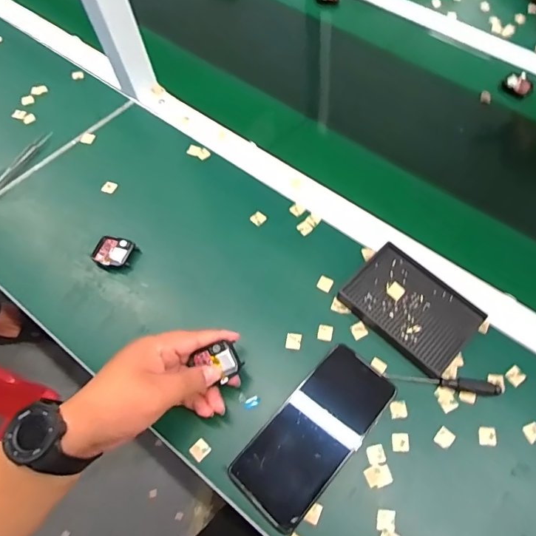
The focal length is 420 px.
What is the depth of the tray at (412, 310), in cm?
45.9
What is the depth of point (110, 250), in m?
0.488
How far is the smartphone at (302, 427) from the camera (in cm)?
39.8
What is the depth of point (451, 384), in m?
0.417
